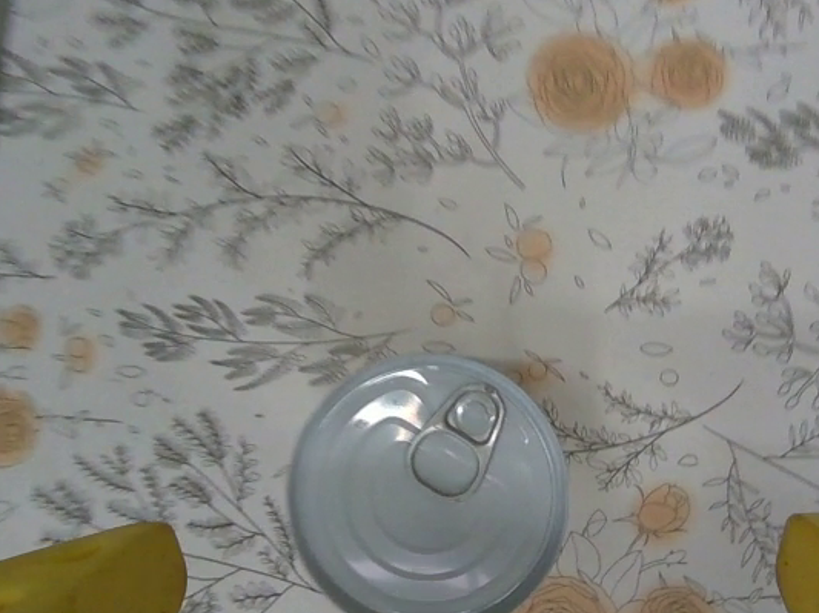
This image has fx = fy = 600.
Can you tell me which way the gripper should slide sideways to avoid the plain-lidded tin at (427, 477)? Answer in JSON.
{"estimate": "right"}
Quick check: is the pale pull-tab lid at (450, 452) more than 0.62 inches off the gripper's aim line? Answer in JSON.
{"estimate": true}
